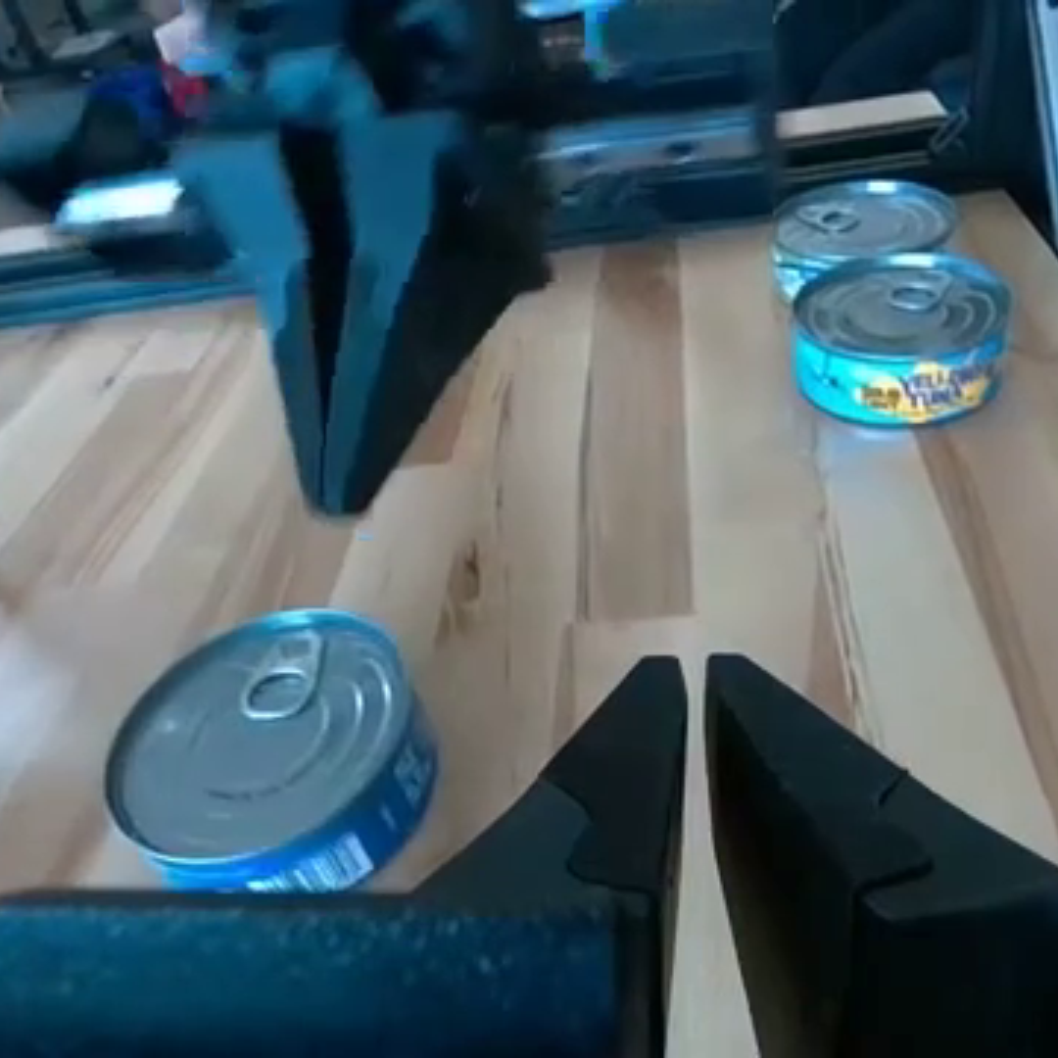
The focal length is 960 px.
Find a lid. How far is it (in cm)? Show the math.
Location: (265, 730)
Edge pixels: (114, 810), (397, 668)
Size in pixels = sqrt((397 - 114)^2 + (810 - 668)^2) = 317 px
True size: about 8.0 cm
Depth = focal length * true size / size in pixels = 960 * 8.0 / 317 = 24.2 cm
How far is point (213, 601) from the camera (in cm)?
35.7
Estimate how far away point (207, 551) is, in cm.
38.0
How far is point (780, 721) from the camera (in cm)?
8.6
